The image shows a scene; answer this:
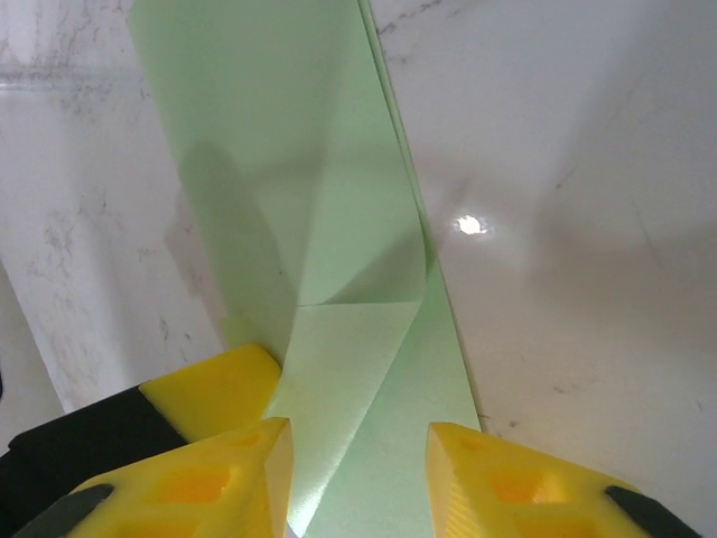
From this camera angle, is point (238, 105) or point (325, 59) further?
point (238, 105)

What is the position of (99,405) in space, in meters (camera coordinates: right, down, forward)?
(-0.068, 0.035, 0.115)

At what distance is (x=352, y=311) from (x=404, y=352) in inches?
0.71

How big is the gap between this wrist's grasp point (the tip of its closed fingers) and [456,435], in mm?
22

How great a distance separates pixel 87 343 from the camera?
0.344 m

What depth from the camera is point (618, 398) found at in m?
0.074

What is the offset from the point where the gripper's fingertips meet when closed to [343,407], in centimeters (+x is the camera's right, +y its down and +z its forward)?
(-0.5, 0.4, 3.7)

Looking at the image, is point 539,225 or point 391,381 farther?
point 391,381

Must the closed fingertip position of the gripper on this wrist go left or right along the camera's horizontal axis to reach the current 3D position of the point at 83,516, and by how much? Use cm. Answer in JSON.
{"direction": "left", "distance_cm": 3.6}

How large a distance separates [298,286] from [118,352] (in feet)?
0.727

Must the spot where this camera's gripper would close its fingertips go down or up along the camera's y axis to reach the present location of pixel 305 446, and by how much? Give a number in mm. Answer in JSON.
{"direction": "down", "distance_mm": 25}

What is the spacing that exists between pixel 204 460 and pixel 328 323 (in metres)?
0.057

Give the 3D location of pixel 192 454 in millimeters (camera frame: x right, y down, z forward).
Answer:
(-28, 30, 73)

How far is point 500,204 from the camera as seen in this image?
0.078 metres

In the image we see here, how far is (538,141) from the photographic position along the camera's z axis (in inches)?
2.79

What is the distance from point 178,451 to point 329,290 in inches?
2.19

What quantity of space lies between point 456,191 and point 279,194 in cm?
5.5

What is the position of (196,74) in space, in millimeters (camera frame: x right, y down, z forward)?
(-49, -60, 132)

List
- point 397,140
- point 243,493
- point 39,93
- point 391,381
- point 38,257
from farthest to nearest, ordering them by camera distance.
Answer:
point 38,257 → point 39,93 → point 391,381 → point 397,140 → point 243,493

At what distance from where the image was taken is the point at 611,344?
7.2cm

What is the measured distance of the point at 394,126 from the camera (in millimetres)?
89

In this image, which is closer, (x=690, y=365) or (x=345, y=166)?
(x=690, y=365)

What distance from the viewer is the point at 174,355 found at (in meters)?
0.216

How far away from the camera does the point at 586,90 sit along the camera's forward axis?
6.4 centimetres

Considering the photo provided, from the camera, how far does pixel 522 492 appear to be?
0.071m

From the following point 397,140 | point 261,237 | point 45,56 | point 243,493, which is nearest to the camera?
point 243,493

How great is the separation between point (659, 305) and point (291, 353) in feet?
0.337
